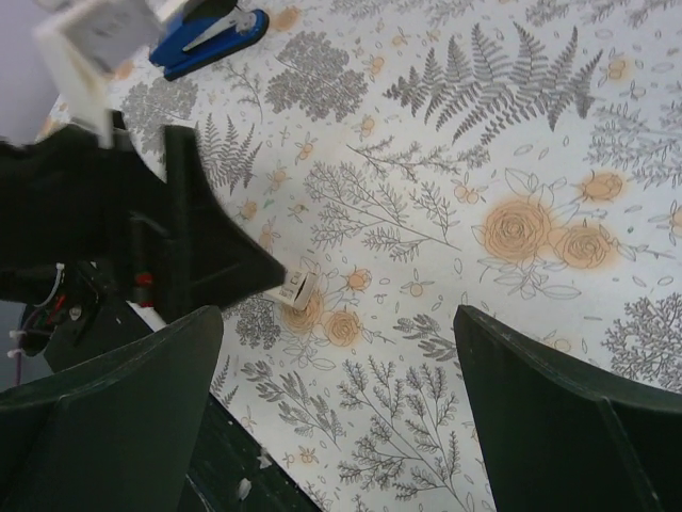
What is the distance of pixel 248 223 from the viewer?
39.3cm

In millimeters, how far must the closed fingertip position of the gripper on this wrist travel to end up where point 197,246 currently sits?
105

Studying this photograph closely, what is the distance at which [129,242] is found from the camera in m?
0.213

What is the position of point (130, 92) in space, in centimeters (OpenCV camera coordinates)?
(-28.3, -22.6, 55.6)

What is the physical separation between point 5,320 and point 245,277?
1.760 ft

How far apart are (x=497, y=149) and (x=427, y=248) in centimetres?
8.4

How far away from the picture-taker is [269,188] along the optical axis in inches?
15.36

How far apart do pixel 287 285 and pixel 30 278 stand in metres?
0.354

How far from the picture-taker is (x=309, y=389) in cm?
32.0

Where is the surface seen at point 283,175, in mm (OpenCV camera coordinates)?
(-53, -78, 385)

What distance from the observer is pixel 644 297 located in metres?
0.232

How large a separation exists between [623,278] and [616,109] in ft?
0.359

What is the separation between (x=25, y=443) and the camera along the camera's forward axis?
57 millimetres

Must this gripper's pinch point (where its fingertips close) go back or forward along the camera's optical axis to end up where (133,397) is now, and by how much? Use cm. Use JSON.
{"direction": "back", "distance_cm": 6.3}

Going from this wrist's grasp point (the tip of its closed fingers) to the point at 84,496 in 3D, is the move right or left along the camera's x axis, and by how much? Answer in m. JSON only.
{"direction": "left", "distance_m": 0.043}

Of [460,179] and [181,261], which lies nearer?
[181,261]

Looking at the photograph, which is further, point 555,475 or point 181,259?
point 181,259

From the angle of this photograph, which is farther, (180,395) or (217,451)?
(217,451)

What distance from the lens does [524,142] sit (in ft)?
0.936

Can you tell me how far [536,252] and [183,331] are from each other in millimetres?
226

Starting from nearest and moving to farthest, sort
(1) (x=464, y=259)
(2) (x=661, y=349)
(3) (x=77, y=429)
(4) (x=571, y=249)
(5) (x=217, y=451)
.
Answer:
(3) (x=77, y=429), (2) (x=661, y=349), (4) (x=571, y=249), (1) (x=464, y=259), (5) (x=217, y=451)

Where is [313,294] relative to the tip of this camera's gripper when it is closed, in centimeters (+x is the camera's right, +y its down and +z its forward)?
(-2.1, 0.8, 18.9)

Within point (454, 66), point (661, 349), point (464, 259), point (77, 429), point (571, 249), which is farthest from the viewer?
point (454, 66)

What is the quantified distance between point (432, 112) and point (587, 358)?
0.205 metres

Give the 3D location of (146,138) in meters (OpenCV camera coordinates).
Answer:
(-0.240, -0.151, 0.512)

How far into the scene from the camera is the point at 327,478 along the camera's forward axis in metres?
0.296

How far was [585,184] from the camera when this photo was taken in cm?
26.0
